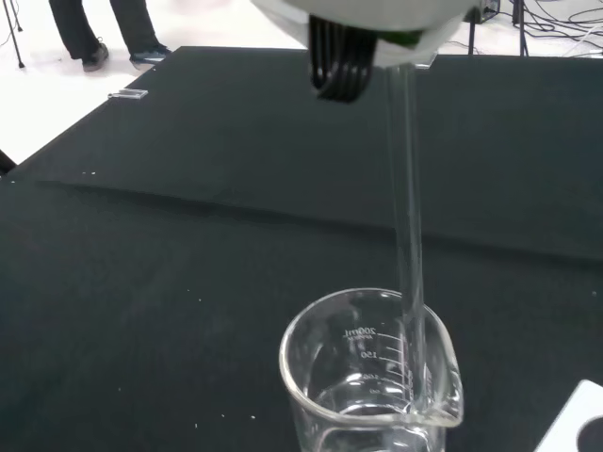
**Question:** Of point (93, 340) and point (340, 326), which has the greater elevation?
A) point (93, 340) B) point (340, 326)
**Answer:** B) point (340, 326)

